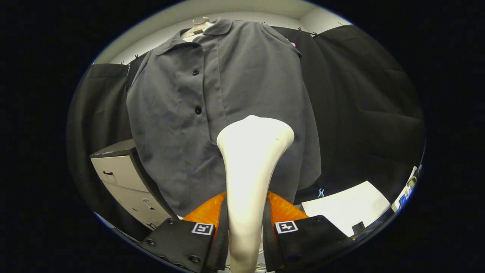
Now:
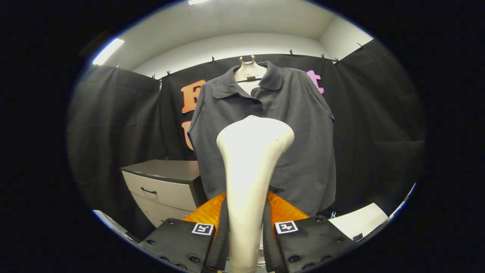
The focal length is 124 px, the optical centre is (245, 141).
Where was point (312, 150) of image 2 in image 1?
[270, 92]
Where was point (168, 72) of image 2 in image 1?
[136, 56]
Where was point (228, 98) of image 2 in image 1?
[169, 51]
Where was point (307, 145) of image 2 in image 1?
[261, 86]
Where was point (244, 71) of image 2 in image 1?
[193, 29]
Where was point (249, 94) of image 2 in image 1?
[189, 42]
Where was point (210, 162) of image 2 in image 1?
[143, 125]
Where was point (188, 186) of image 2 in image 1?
[129, 157]
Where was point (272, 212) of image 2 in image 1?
on the gripper
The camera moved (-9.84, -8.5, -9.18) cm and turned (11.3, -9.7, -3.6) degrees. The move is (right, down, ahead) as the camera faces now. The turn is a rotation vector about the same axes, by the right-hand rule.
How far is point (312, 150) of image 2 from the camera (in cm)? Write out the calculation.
In image 1: (270, 92)
Lens distortion: too large to triangulate
Depth ≈ 30.5 cm
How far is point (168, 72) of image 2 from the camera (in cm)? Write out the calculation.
In image 1: (136, 56)
Lens distortion: too large to triangulate
Depth ≈ 108.2 cm
